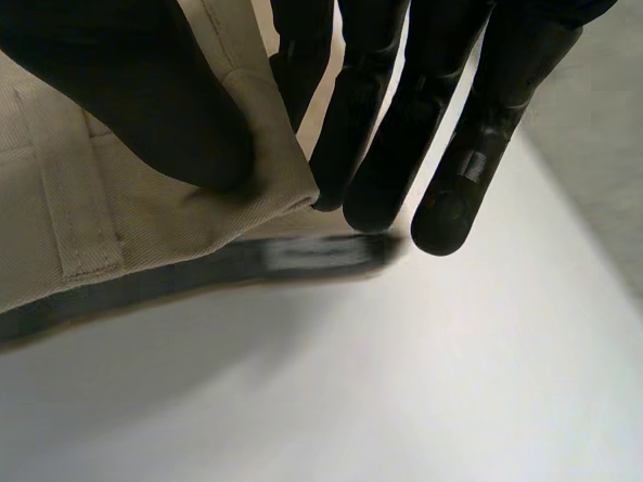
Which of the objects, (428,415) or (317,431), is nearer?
(317,431)

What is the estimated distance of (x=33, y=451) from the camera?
134mm

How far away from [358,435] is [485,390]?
4.60 inches

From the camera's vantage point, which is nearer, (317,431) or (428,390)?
(317,431)

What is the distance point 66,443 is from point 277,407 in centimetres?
8.4

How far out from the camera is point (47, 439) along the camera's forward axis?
0.451ft

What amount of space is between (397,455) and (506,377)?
0.129 meters

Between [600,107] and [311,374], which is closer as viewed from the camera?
[311,374]

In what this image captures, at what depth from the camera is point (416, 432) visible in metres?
0.234

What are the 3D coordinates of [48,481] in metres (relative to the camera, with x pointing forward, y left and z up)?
(0.134, 0.088, -0.078)

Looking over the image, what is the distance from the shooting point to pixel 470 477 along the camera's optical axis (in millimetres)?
245

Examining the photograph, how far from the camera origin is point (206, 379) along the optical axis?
17.8 cm

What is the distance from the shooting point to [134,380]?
0.161 meters

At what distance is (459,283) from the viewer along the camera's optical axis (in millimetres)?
322

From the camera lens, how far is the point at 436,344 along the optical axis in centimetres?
27.6

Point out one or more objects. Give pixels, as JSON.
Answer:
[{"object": "hem", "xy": [183, 204]}]

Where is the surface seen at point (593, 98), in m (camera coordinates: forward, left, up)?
(0.595, -0.375, 0.197)

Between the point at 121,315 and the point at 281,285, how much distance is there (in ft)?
0.261
